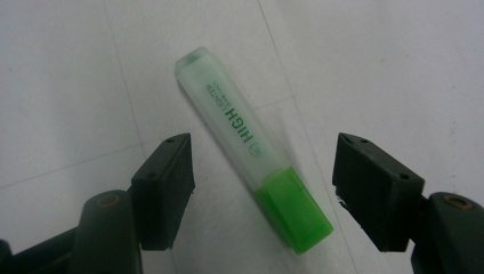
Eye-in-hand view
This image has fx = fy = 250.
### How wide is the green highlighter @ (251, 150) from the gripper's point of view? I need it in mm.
24mm

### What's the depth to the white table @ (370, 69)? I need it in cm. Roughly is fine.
15cm

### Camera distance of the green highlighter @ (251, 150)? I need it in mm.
128mm

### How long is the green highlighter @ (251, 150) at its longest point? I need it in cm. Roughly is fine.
12cm

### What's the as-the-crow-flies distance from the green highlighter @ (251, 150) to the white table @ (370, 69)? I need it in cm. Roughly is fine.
9cm

